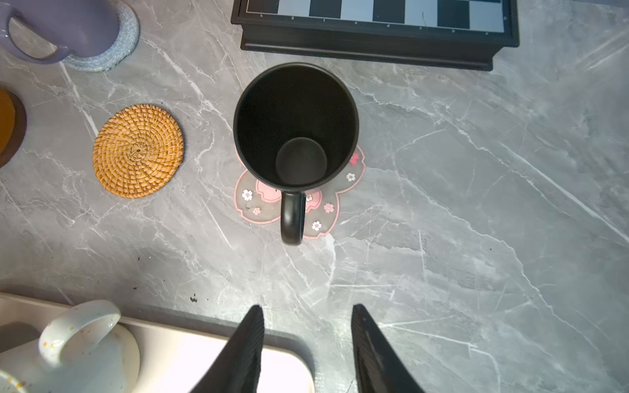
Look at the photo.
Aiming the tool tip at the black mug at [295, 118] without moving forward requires 0.8cm left and 4.9cm up.
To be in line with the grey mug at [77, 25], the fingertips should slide 25.0cm left.
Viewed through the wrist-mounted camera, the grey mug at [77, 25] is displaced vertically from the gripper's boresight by 13.1cm up.
